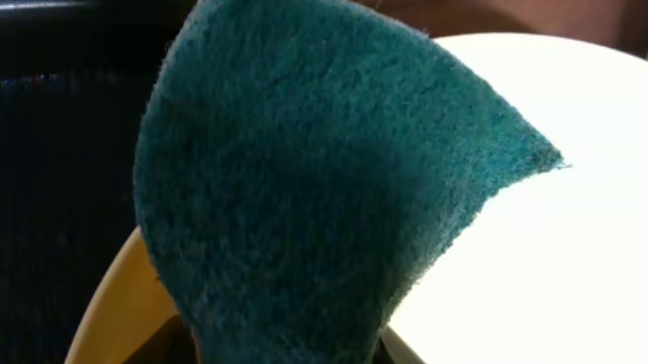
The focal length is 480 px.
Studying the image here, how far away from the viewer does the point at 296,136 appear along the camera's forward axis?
0.213 ft

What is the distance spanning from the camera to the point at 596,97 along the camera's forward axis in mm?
116

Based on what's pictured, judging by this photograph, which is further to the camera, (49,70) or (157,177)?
(49,70)

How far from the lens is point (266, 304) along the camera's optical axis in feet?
0.213

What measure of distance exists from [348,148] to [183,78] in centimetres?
2.5

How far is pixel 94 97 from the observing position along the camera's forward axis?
0.349 feet

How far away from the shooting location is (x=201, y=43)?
0.063m

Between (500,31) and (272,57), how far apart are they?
0.108 meters

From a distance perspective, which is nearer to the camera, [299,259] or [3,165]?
[299,259]

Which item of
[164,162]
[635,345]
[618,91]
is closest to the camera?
[164,162]

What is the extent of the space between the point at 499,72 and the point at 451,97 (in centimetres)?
4.6

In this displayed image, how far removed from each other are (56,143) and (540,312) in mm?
128

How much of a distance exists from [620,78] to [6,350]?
0.150 meters

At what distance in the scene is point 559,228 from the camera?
131 millimetres

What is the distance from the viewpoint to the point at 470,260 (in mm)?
125

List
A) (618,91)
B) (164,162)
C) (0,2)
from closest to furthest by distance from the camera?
(164,162)
(0,2)
(618,91)

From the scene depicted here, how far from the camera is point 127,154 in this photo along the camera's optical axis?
109 millimetres

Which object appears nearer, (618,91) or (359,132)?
(359,132)

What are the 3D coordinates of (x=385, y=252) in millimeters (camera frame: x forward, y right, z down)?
(67, 8, 10)

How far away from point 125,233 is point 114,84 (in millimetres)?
35

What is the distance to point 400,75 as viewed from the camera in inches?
2.65

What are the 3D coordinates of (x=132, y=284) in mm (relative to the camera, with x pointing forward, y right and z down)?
(85, -36, 19)

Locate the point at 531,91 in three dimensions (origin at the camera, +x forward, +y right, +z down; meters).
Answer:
(0.114, 0.047, -0.021)
